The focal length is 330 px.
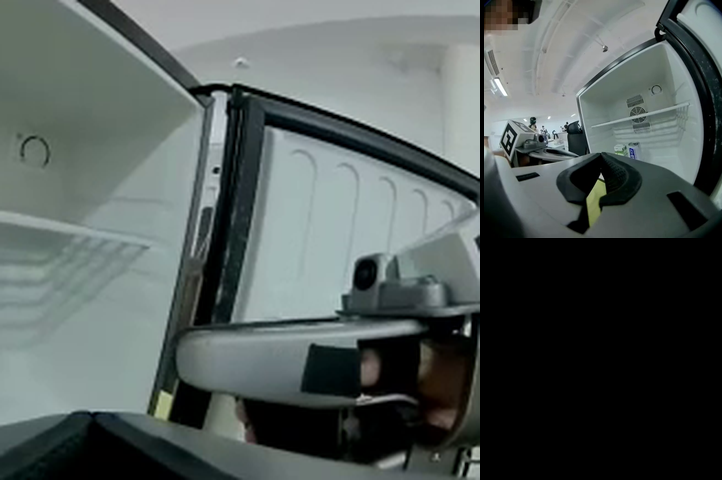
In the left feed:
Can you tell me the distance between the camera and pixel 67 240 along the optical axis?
397 millimetres

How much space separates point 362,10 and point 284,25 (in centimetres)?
35.9

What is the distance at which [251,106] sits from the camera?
0.347 m

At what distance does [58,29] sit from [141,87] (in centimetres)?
10.6

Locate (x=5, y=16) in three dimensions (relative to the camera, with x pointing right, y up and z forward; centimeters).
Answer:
(-14.9, 16.8, 17.1)

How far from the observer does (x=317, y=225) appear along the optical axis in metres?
0.391

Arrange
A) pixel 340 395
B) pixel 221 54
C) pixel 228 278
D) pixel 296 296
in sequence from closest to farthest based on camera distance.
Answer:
pixel 340 395 → pixel 228 278 → pixel 296 296 → pixel 221 54

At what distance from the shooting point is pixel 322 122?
38.4cm

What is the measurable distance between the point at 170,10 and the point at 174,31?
17.3 centimetres

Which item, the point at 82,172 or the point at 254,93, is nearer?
the point at 254,93

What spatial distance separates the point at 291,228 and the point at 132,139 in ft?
0.674

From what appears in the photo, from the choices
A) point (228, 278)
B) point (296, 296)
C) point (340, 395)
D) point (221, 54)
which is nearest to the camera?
point (340, 395)

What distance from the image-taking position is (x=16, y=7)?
0.165 metres

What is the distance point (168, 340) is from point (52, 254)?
8.14 inches

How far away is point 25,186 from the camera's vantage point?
35.9cm

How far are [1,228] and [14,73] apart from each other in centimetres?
19.1

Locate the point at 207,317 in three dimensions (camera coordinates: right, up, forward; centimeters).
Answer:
(-2.9, -7.8, 33.7)

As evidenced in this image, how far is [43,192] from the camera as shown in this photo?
38.6cm

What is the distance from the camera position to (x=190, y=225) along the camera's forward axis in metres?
0.358

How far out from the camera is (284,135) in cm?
36.9

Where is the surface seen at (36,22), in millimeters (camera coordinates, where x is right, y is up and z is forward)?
(-132, 165, 186)

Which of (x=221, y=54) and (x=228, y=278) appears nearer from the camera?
(x=228, y=278)
